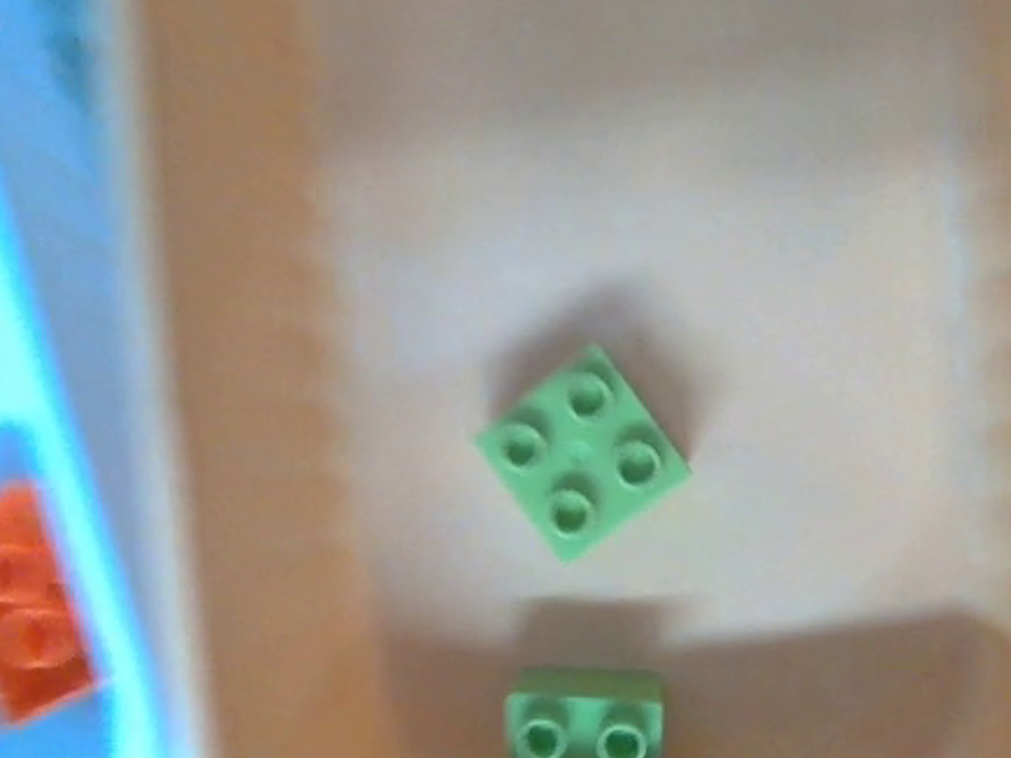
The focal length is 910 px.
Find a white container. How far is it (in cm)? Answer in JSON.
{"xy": [877, 191], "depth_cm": 18.7}
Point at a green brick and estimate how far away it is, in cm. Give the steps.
Position in the image: (582, 454)
Edge pixels: (534, 391), (629, 519)
Span in pixels = √((629 − 534)² + (519 − 391)²) = 159 px
Physical span ≈ 3.2 cm
Distance = focal length × physical span / span in pixels = 910 × 3.2 / 159 = 18.3 cm
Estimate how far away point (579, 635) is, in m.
0.202
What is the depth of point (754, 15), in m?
0.187
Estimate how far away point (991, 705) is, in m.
0.189
